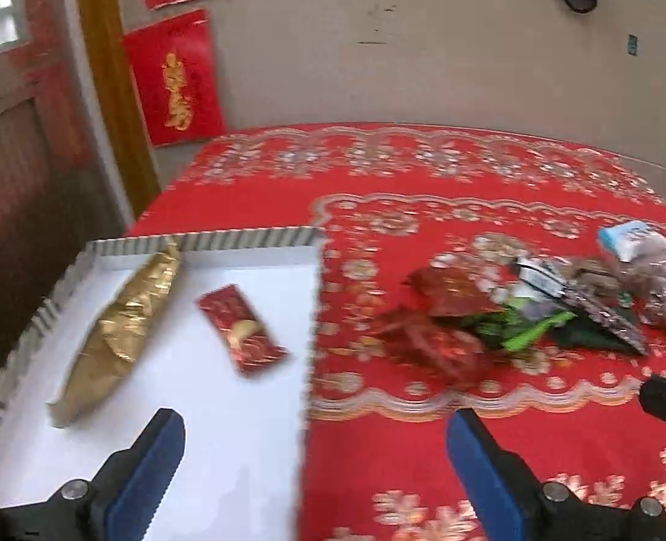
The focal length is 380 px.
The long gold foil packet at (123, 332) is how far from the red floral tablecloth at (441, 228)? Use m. 0.299 m.
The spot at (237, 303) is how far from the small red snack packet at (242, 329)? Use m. 0.030 m.
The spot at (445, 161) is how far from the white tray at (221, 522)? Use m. 0.505 m.
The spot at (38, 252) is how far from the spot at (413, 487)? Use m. 0.586 m.
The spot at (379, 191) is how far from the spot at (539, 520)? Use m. 0.396 m.
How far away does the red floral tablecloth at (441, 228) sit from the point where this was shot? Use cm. 36.5 cm.
